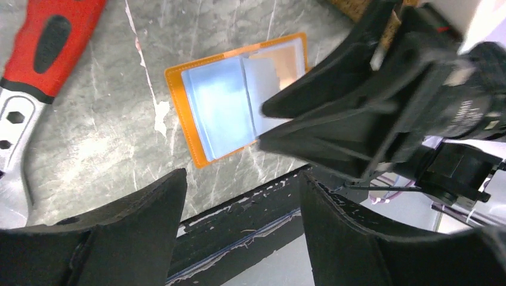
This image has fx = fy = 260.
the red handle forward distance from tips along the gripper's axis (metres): 0.08
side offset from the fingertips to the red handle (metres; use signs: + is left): 0.13
